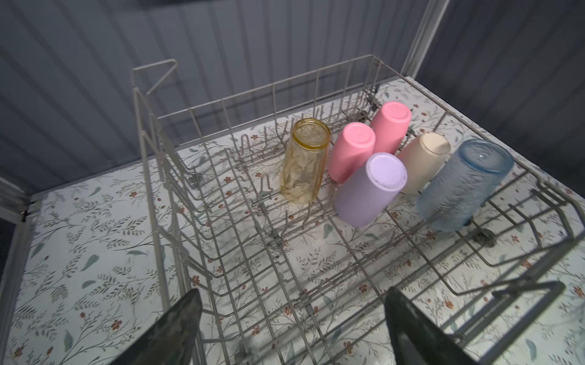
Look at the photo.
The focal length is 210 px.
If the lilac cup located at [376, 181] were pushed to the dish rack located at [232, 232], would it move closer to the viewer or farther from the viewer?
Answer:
farther
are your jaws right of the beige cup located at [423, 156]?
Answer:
Nope.
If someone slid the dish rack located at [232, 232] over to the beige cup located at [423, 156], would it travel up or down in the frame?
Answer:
up
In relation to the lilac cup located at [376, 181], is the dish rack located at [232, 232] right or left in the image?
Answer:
left
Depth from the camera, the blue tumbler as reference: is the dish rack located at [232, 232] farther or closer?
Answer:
farther
